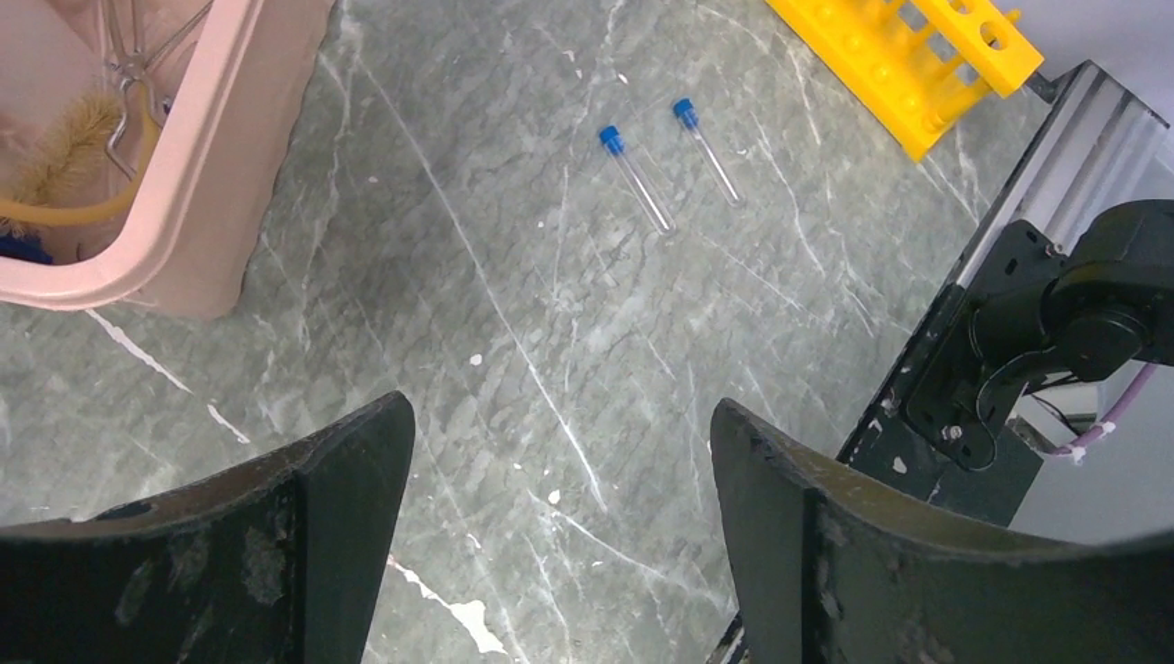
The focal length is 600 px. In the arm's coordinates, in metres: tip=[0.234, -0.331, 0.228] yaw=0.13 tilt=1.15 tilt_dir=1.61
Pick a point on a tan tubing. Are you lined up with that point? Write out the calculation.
Tan tubing: pixel (56, 215)
Spot straight below the gripper: (502, 452)
Offset right in the picture ≈ -0.202 m
Offset up in the picture ≈ 0.092 m
Picture right, in the arm's axes = (cos(yaw), sin(yaw)) = (cos(0.13), sin(0.13)) = (0.992, 0.130)
Picture up, in the arm's axes = (-sin(yaw), cos(yaw)) = (-0.130, 0.992)
Move = offset right · picture right + offset up · picture up = -0.202 · (0.992, 0.130) + 0.092 · (-0.130, 0.992) = (-0.212, 0.065) m
Target = tip + move = (0.234, -0.331) + (-0.212, 0.065) = (0.022, -0.266) m
Distance to move = √((-0.212)² + 0.065²) = 0.222 m
Lined up (within 0.02 m)? 0.222 ≥ 0.02, so no
